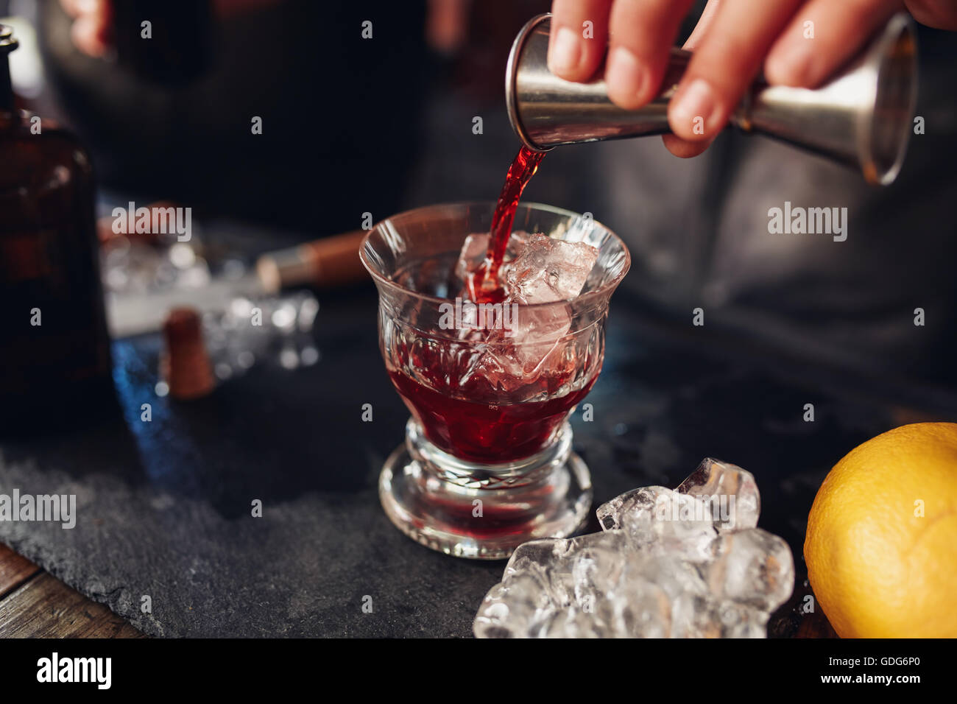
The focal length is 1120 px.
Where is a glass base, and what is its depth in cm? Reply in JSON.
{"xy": [484, 497], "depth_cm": 34.8}
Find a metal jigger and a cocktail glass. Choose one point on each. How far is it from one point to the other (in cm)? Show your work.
Metal jigger: pixel (766, 108), depth ≈ 27.6 cm
Cocktail glass: pixel (486, 384), depth ≈ 32.6 cm
Gap across the image ≈ 9.8 cm
Depth gap = 32.6 − 27.6 = 5.0 cm
Total distance = √(gap across the image² + depth gap²) = √(9.8² + 5.0²) = 11.0 cm
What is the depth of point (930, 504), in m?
0.28
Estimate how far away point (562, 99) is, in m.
0.29
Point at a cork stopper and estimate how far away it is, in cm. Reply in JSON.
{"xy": [185, 356], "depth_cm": 41.0}
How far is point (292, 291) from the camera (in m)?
0.48
